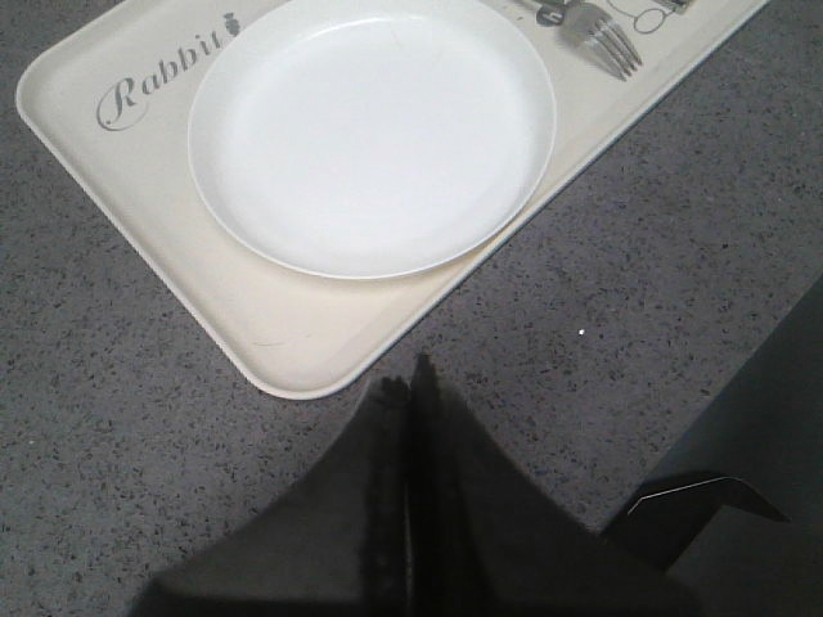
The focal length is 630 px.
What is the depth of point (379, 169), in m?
0.326
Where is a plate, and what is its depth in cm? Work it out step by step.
Pixel: (373, 135)
Edge pixels: (189, 139), (553, 139)
Apparent span = 553 − 189 = 364 px
True span ≈ 18.3 cm
Depth = focal length × true span ÷ apparent span = 630 × 18.3 ÷ 364 = 31.7 cm
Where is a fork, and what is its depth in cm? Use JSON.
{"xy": [587, 26], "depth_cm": 35.9}
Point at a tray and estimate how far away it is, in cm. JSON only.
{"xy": [107, 97], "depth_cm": 36.1}
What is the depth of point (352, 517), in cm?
7.2
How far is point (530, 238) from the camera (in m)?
0.307
